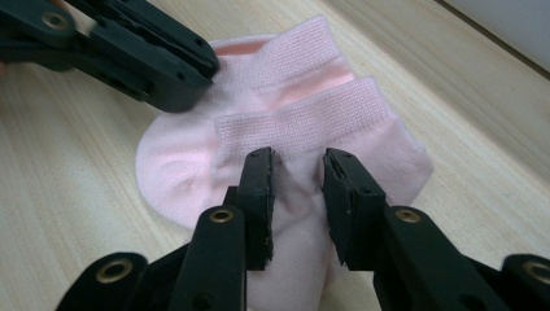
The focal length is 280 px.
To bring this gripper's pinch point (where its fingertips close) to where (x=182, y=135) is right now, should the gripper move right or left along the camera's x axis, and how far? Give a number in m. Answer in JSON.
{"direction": "left", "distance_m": 0.046}

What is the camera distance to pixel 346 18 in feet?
0.478

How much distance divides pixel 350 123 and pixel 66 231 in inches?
4.80

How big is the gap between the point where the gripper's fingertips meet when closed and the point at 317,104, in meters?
0.030

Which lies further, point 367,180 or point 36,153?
point 36,153

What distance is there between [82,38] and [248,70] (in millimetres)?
52

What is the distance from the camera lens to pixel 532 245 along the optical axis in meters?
0.105

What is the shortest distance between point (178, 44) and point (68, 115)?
7.8 cm

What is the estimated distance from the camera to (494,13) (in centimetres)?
12.6

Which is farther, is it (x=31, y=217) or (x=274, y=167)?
(x=31, y=217)

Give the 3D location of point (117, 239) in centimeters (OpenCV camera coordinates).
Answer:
(-6.4, 3.4, 11.4)

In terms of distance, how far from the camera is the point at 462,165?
117mm

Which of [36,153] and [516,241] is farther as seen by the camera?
[36,153]

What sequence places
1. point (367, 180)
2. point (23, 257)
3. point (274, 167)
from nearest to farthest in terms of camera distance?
point (367, 180) < point (274, 167) < point (23, 257)

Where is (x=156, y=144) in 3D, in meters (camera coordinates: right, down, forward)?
(-0.051, -0.005, 0.121)

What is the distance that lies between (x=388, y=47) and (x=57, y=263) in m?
0.175

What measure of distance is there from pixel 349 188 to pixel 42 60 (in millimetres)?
99

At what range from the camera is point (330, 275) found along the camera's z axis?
10.6 cm

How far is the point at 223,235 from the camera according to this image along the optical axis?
5.8 cm

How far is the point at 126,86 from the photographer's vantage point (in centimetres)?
9.5

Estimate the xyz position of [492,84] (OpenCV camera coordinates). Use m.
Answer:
(0.100, -0.032, 0.128)

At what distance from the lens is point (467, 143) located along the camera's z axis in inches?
4.72

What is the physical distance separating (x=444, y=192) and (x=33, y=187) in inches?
6.93

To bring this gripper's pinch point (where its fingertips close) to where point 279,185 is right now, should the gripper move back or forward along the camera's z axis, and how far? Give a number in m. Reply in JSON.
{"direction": "back", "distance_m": 0.018}

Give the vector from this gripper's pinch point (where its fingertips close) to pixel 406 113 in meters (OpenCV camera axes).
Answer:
(0.050, -0.025, 0.014)

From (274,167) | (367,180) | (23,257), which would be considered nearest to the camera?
(367,180)

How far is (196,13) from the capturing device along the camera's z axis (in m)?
0.153
